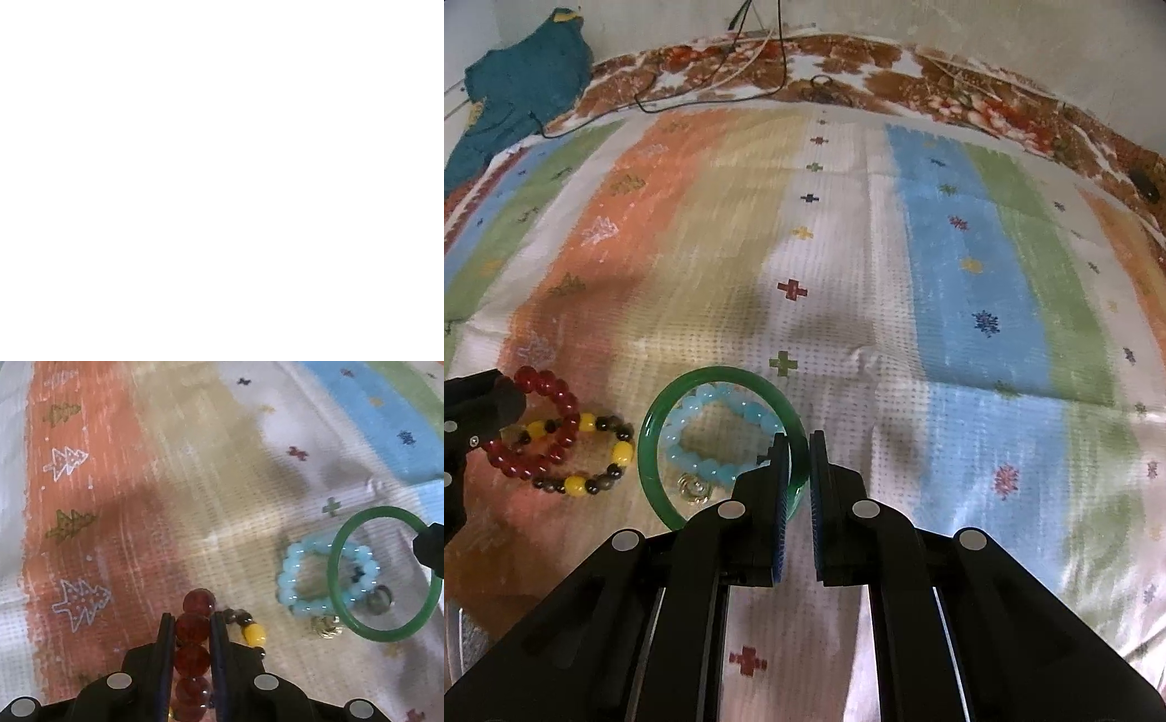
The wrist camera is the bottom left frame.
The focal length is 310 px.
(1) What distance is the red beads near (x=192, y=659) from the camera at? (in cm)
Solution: about 11.2 centimetres
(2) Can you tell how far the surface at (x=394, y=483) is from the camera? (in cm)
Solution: about 23.1 centimetres
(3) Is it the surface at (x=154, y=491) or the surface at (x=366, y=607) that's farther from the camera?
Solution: the surface at (x=154, y=491)
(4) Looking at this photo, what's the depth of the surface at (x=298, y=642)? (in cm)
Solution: about 18.5 centimetres
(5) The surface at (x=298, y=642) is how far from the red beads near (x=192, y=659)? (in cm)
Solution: about 9.6 centimetres
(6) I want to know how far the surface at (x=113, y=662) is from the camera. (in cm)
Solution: about 17.2 centimetres
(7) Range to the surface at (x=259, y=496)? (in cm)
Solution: about 22.6 centimetres
